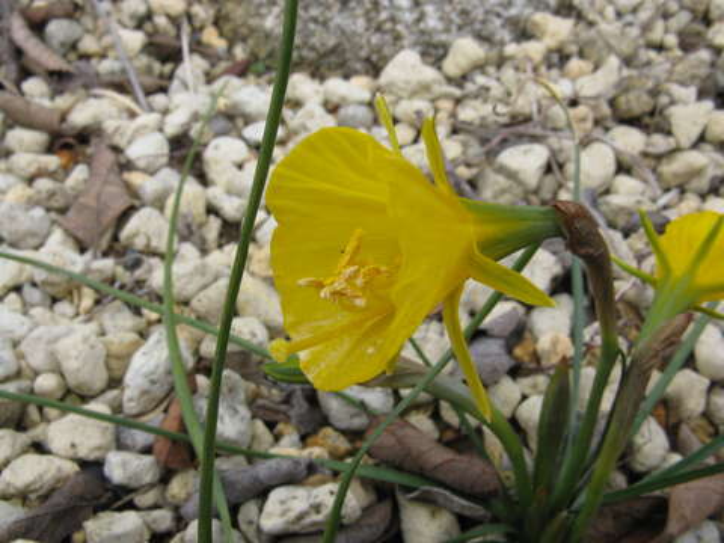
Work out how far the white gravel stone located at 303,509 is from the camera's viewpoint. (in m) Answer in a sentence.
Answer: Seen from the camera, the white gravel stone located at 303,509 lies at a depth of 0.168 m.
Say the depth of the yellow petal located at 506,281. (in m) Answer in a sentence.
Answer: The estimated depth of the yellow petal located at 506,281 from the camera is 0.123 m.
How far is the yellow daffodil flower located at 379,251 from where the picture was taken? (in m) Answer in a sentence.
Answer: The yellow daffodil flower located at 379,251 appears at a camera distance of 0.133 m.
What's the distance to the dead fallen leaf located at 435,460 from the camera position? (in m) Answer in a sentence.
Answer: The estimated depth of the dead fallen leaf located at 435,460 from the camera is 0.171 m.
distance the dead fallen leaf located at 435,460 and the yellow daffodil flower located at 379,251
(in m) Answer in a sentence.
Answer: The dead fallen leaf located at 435,460 and the yellow daffodil flower located at 379,251 are 0.052 m apart.
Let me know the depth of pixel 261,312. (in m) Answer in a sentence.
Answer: The depth of pixel 261,312 is 0.211 m.
